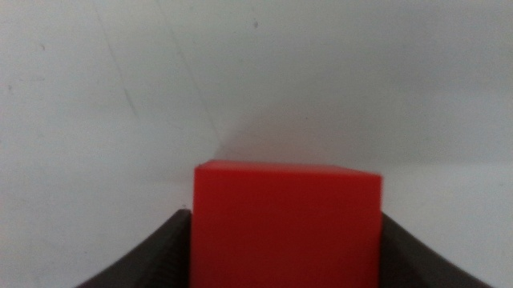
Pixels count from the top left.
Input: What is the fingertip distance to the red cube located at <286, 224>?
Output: 0.02 m
